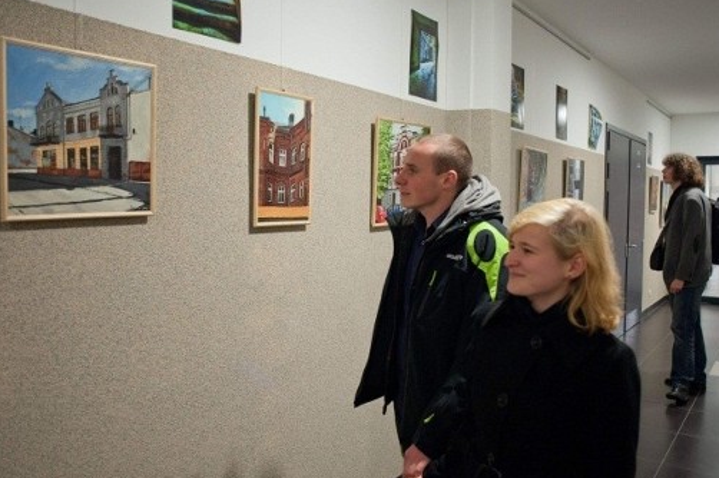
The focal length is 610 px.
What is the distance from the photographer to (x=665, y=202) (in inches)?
367

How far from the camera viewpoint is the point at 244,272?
2188mm

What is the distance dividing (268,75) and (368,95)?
2.19ft

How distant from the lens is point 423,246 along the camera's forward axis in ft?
6.25

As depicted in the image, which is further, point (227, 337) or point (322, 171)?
point (322, 171)

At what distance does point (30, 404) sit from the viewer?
1.59 m

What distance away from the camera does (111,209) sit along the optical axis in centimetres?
172

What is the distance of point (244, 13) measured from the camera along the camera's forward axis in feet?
6.94

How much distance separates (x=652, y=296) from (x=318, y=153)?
7.68 meters

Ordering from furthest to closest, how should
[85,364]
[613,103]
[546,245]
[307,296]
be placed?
[613,103] > [307,296] > [85,364] > [546,245]

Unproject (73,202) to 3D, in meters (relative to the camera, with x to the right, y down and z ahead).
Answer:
(-0.76, -0.10, 1.63)

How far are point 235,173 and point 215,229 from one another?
210 mm

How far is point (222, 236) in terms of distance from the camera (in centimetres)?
210

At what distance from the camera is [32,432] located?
1.59 m

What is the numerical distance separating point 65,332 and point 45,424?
239mm

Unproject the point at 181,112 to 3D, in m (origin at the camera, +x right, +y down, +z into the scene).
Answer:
(-0.56, -0.40, 1.92)

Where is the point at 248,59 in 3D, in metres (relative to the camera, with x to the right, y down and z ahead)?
(-0.39, -0.64, 2.14)

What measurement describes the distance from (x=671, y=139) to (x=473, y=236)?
9656 millimetres

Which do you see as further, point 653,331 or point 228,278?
point 653,331

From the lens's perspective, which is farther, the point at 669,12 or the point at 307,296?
the point at 669,12

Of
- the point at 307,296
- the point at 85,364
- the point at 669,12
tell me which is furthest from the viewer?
the point at 669,12

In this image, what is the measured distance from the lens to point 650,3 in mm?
4416

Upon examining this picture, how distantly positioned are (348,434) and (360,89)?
5.08 ft
